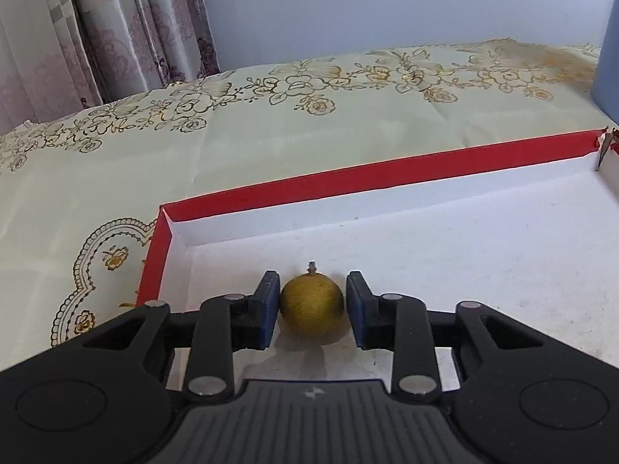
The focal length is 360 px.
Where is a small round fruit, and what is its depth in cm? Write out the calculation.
Pixel: (312, 300)
Endpoints: (288, 281), (333, 331)
Size in the image = √((333 − 288)² + (331 − 281)²) = 67 px
True size ≈ 2.8 cm
Depth = focal length × true size / size in the image = 360 × 2.8 / 67 = 15.0 cm
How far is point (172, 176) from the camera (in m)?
0.269
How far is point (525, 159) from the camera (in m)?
0.206
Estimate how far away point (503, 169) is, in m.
0.207
